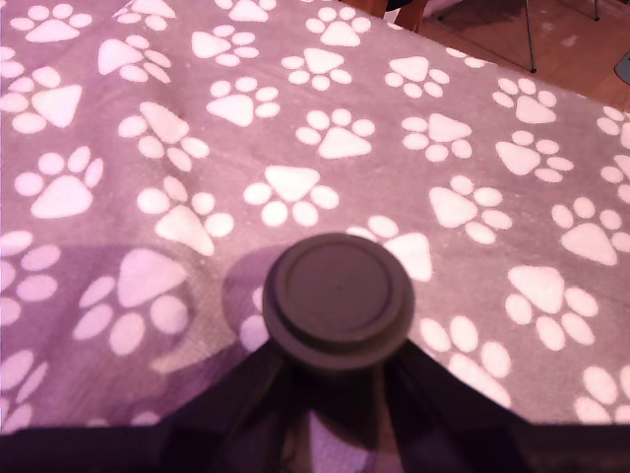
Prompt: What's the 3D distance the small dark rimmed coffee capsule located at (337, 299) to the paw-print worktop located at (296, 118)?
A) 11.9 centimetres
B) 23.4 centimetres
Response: A) 11.9 centimetres

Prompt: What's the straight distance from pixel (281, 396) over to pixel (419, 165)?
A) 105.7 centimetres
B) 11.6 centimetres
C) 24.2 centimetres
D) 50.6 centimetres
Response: B) 11.6 centimetres

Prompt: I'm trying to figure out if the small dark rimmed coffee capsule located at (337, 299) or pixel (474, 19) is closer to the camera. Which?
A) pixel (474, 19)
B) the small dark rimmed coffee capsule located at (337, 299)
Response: B) the small dark rimmed coffee capsule located at (337, 299)

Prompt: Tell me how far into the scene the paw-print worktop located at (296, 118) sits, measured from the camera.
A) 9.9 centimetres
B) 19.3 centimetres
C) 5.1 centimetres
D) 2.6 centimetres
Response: B) 19.3 centimetres

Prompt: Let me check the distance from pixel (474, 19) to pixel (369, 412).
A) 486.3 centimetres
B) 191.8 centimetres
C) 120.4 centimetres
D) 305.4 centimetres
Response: B) 191.8 centimetres

